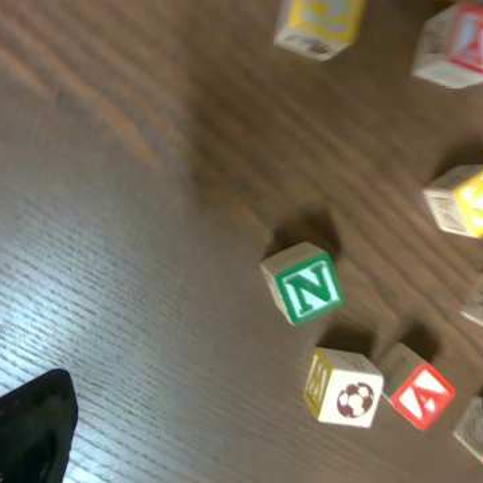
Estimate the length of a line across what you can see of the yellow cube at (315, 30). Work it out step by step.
Physical size ≈ 3.8 cm
Opposite edges: (277, 30), (358, 30)
Size in pixels = 358 - 277 = 81 px
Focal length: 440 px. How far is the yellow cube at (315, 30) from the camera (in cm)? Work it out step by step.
Distance from the camera = focal length * physical size / size in pixels = 440 * 3.8 / 81 = 20.6 cm
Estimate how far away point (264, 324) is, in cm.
24.2
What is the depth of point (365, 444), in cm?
26.9
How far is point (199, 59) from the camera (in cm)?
21.2
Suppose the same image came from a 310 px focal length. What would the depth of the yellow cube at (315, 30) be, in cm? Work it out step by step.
Distance from the camera = focal length * physical size / size in pixels = 310 * 3.8 / 81 = 14.5 cm
